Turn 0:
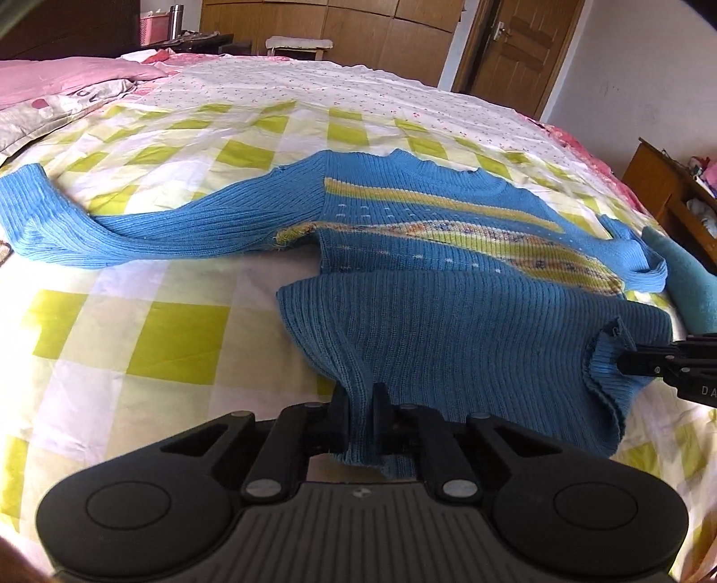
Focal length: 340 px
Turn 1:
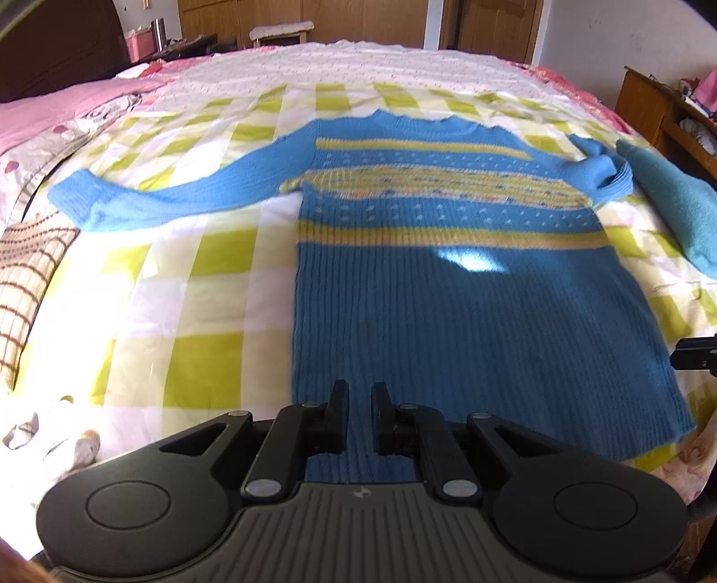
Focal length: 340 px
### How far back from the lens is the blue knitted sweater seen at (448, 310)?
Its depth is about 9.2 inches.

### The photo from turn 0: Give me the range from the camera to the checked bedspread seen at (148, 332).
About 7.1 inches from the camera.

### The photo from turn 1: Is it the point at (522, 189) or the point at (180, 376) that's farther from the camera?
That would be the point at (522, 189).

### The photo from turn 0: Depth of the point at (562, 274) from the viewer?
The point at (562, 274) sits about 11.6 inches away.

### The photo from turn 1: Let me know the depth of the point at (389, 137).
Close to 15.3 inches.

